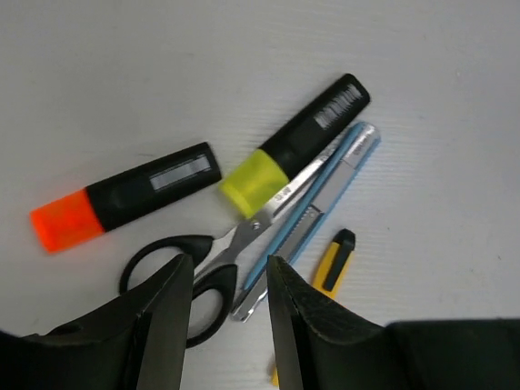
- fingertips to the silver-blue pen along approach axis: 5.7 cm
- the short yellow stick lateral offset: right 6.0 cm
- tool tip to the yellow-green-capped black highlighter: 8.7 cm
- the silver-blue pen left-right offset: right 5.2 cm
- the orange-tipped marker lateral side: left
